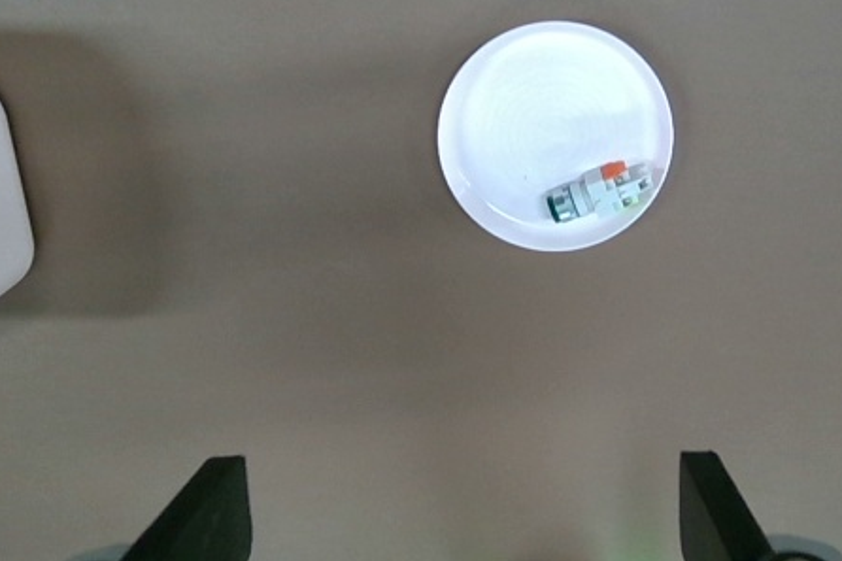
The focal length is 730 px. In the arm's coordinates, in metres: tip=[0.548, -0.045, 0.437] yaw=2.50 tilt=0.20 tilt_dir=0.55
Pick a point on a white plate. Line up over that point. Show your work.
White plate: pixel (552, 102)
Going straight down, the gripper lands at: (533, 110)
Error right in the image ≈ 0.014 m
Error up in the image ≈ 0.006 m
Image right, in the arm's axes = (cos(yaw), sin(yaw)) = (cos(2.50), sin(2.50)) = (-0.801, 0.598)
Image up, in the arm's axes = (-sin(yaw), cos(yaw)) = (-0.598, -0.801)
Move = error right × image right + error up × image up = 0.014 × (-0.801, 0.598) + 0.006 × (-0.598, -0.801) = (-0.015, 0.004) m
New position = tip + move = (0.548, -0.045) + (-0.015, 0.004) = (0.533, -0.041) m
Length of the move = √((-0.015)² + 0.004²) = 0.016 m
Already lined up (within 0.02 m)? 0.016 < 0.02, so yes
